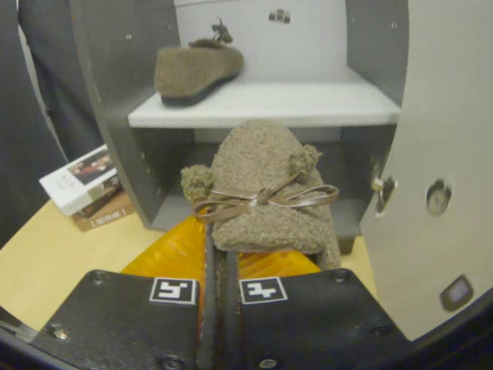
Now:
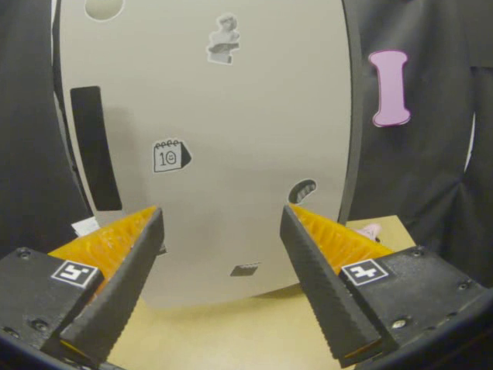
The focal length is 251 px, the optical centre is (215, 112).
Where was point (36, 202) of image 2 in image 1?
[8, 163]
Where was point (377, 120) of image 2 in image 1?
hidden
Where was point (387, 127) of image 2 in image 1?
hidden
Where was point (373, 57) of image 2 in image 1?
out of view
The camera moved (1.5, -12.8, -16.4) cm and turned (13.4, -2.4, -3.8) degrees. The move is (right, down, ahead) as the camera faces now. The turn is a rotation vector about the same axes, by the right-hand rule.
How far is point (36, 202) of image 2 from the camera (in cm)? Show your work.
In image 1: (8, 163)
Lens distortion: too large to triangulate
Depth by eye ≈ 80.9 cm
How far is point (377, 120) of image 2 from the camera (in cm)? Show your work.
In image 1: hidden, so can't triangulate
Depth by eye ≈ 78.4 cm
